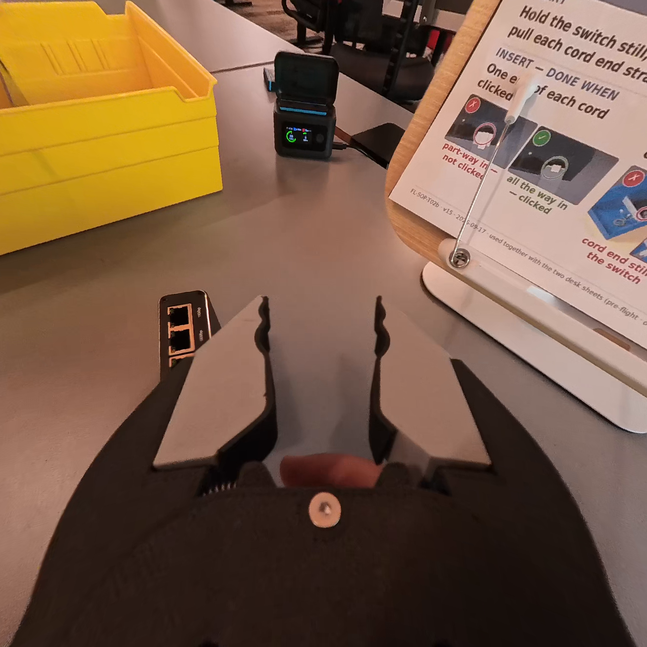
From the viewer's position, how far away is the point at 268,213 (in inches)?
11.98

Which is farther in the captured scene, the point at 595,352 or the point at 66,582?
the point at 595,352

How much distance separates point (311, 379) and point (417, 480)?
0.491 feet

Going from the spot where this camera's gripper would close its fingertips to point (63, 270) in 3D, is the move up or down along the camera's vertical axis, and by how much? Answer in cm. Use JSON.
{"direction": "up", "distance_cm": 3.2}

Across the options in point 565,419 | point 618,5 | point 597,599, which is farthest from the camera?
point 565,419

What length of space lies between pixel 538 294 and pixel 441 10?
633mm

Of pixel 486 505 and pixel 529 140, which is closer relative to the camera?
pixel 486 505

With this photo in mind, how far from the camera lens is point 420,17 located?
0.510 metres

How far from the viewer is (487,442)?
66mm

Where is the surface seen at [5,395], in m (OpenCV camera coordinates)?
(-0.214, 0.048, 0.183)

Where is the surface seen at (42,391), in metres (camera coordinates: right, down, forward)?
(-0.192, 0.047, 0.186)

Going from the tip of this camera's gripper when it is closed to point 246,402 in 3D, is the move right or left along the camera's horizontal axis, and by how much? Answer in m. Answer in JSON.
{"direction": "left", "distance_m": 0.021}

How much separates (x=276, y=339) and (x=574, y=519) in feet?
0.644

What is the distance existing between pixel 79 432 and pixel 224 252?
179 millimetres

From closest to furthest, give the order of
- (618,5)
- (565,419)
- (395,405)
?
(395,405), (618,5), (565,419)

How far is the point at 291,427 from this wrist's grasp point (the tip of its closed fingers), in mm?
99

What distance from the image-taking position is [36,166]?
0.201m

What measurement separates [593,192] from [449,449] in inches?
6.57

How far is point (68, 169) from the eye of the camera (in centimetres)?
21.4

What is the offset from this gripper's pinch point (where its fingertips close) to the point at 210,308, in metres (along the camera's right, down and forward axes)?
(-0.070, 0.004, 0.018)

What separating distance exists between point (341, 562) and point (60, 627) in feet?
0.139

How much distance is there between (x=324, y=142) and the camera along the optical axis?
1.141 feet

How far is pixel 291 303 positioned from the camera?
24.7 centimetres

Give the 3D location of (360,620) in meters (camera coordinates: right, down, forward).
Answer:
(0.005, 0.042, 0.038)

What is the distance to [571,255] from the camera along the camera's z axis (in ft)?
0.494

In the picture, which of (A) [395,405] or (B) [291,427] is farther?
(B) [291,427]

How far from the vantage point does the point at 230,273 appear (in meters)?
0.256
